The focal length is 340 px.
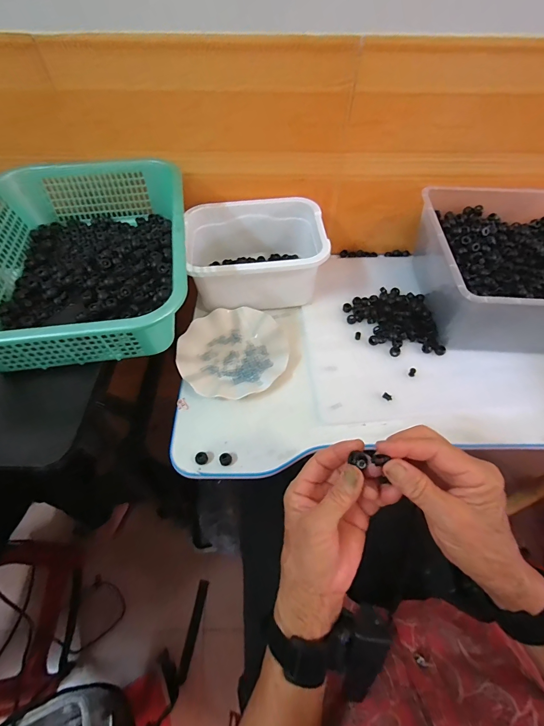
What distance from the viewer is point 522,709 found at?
0.262m

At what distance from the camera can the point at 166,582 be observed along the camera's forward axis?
93.6 centimetres

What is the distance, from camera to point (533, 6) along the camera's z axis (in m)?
1.163

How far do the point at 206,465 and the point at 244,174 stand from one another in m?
0.531

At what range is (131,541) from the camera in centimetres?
94.8

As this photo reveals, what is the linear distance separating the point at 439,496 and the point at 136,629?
998 mm

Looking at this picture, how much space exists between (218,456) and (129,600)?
71.9 cm

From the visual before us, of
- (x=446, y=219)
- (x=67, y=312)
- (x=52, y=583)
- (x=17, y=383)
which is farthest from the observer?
(x=52, y=583)

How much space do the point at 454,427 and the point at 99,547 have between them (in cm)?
94.2

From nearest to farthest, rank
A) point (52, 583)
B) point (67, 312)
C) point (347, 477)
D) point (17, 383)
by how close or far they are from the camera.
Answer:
point (347, 477) → point (17, 383) → point (67, 312) → point (52, 583)

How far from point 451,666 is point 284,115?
742 mm

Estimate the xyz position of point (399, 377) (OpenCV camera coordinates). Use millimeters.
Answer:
(209, 24, 552)

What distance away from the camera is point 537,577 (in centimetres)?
26.6

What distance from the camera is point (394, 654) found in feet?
1.097

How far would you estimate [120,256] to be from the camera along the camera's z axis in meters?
0.527

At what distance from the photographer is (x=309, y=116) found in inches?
21.32

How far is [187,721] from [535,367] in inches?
41.25

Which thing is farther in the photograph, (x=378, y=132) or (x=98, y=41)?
(x=378, y=132)

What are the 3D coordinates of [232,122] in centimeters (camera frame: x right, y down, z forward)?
(-6.8, -40.9, 57.5)

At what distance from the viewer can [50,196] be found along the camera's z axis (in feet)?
1.923

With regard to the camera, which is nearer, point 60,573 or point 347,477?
point 347,477

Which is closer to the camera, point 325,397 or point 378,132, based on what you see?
point 325,397

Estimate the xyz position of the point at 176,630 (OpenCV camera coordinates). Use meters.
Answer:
(-0.253, 0.712, 0.898)
